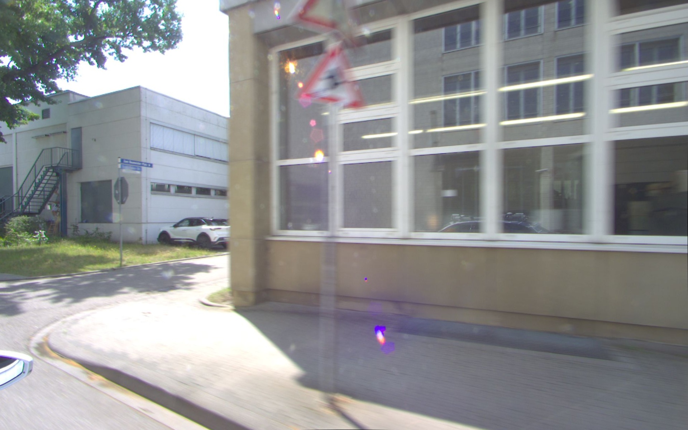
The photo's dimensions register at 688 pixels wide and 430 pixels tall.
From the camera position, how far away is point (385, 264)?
16.7ft

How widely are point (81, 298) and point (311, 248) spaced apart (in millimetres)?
4820

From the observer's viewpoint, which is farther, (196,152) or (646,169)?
(196,152)

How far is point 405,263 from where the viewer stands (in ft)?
16.4

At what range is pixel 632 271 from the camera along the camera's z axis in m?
3.90

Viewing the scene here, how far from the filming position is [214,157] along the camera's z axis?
884 inches

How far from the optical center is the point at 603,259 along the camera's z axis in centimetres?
402

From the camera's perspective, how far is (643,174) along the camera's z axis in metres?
7.96

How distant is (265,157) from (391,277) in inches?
110

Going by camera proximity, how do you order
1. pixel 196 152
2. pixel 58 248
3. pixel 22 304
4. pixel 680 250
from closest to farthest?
1. pixel 680 250
2. pixel 22 304
3. pixel 58 248
4. pixel 196 152

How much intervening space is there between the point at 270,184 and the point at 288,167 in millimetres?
566

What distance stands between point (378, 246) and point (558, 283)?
230 centimetres

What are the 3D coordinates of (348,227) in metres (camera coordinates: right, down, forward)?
(0.07, 0.09, 5.52)

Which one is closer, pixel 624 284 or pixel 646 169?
pixel 624 284

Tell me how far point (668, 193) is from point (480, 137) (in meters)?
4.00

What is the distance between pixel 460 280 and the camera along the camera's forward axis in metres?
4.65

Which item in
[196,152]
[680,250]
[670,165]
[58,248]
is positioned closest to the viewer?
[680,250]

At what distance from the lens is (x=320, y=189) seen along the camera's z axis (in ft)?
24.9

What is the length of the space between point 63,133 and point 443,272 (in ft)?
83.3

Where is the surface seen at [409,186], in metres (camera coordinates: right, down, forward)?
(0.95, -0.50, 5.13)

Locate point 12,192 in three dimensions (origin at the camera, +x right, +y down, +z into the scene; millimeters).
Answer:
(-22565, -1907, 23878)

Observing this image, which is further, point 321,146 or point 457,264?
point 321,146

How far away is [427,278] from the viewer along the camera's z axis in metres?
4.83
